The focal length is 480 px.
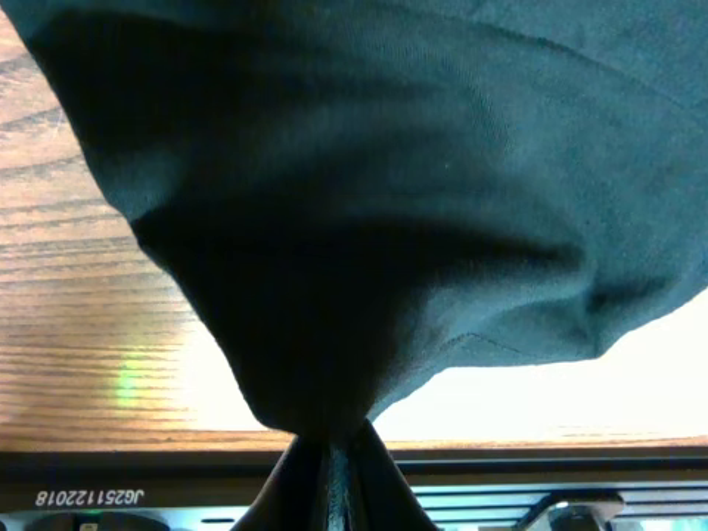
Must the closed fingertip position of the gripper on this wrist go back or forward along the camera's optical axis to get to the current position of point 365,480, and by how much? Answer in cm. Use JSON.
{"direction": "back", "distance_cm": 2.9}

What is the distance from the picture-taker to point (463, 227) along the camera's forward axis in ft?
0.469

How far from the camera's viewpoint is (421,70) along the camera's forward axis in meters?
0.112

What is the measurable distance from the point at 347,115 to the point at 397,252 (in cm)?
4.4

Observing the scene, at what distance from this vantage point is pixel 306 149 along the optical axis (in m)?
0.123

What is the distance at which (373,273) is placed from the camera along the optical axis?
0.467 feet

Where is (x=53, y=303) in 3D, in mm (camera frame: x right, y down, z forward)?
(-102, 13, 158)

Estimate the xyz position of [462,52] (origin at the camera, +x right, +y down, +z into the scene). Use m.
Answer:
(0.025, -0.049, 0.110)

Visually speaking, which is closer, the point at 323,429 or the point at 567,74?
the point at 323,429

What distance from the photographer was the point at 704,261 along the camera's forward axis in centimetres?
15.8

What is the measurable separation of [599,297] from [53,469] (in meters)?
0.248

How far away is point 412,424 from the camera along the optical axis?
232 millimetres

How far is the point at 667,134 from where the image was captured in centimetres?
13.0

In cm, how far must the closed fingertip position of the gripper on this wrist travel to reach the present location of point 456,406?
14.2

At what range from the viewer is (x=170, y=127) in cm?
11.5

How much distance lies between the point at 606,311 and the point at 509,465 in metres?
0.128

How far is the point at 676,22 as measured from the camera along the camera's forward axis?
0.360 feet

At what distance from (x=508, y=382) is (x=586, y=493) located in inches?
4.44

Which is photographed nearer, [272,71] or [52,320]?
[272,71]

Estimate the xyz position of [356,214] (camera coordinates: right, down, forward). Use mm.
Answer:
(0, -15, 137)

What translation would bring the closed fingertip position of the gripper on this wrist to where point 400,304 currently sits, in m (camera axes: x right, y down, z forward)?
(0.017, -0.022, 0.048)

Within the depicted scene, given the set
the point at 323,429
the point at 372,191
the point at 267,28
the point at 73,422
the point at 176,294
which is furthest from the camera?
the point at 73,422

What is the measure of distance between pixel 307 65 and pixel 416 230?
0.183 feet

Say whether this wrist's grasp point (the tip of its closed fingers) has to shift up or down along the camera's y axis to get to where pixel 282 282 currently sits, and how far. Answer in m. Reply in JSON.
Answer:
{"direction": "up", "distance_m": 0.029}

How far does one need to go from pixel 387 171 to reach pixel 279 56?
0.134 feet

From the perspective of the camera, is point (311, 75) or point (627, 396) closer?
point (311, 75)

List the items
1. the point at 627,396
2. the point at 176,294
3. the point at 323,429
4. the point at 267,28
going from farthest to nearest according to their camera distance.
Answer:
the point at 627,396 → the point at 176,294 → the point at 267,28 → the point at 323,429
